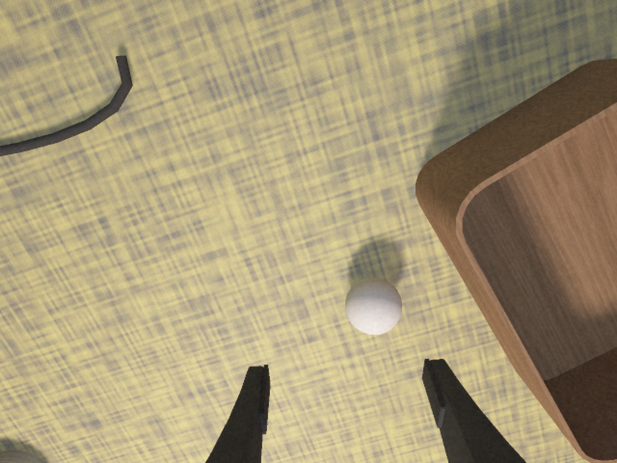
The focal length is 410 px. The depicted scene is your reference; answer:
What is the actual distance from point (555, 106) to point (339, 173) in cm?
13.0

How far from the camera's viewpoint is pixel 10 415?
339 millimetres

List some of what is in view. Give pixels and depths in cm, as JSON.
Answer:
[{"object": "bin", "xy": [543, 244], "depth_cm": 29.2}, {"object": "ball", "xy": [373, 306], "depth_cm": 26.7}]

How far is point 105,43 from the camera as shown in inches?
9.76

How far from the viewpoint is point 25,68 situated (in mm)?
252

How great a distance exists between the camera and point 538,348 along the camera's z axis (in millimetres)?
321

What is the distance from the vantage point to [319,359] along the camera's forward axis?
0.325 m

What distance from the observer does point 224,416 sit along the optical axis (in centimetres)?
34.2

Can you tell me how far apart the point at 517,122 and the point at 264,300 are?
20.5cm

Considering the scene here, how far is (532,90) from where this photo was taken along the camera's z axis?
26.0 cm

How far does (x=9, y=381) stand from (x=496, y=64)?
431 millimetres

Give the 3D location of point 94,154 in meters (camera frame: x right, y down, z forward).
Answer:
(-0.142, -0.051, 0.270)

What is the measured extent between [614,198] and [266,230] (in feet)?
0.795

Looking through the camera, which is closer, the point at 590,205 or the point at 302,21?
the point at 302,21

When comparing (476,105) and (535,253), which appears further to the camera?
(535,253)

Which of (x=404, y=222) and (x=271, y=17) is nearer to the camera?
(x=271, y=17)

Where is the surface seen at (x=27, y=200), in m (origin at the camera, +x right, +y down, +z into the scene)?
(-0.193, -0.022, 0.279)

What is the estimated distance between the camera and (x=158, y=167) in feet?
0.895
